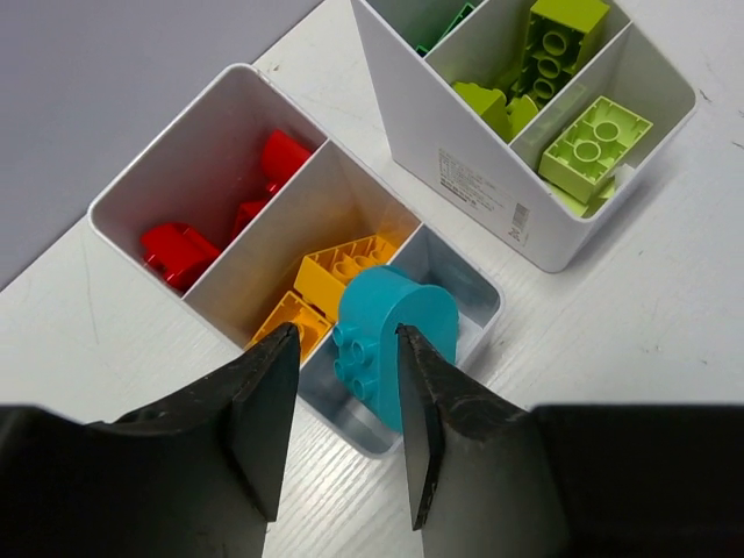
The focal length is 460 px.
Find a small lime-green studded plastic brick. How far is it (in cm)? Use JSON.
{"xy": [579, 162], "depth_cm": 23.6}
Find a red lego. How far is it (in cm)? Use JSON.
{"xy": [179, 252], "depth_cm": 19.8}
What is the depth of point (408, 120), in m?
0.26
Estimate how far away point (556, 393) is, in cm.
25.2
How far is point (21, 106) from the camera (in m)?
0.28
